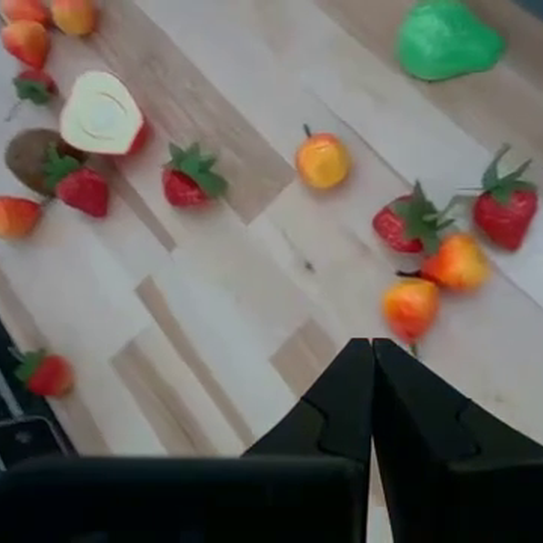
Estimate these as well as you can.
estimated width of the apple slice at 101,118: 5.5 centimetres
the small orange fruit at 322,159 width estimate: 3.1 centimetres
breadth of the orange-red fruit at 409,303: 3.1 centimetres
